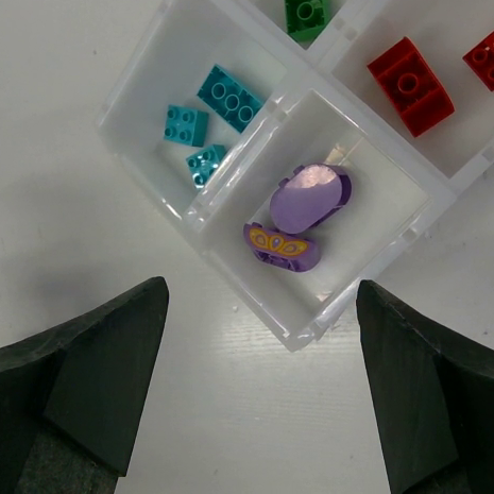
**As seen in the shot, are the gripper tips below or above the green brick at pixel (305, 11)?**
below

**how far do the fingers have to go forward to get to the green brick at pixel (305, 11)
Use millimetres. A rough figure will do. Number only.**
259

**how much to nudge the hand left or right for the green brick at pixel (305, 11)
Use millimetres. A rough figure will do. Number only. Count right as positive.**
27

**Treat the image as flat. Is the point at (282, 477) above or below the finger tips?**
below

